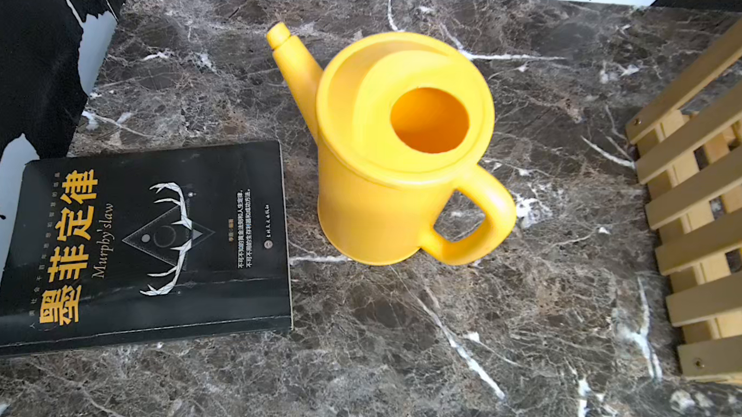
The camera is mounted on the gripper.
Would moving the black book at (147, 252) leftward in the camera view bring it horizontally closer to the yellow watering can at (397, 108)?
no
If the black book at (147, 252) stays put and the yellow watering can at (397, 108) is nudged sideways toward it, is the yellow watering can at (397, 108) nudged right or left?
left
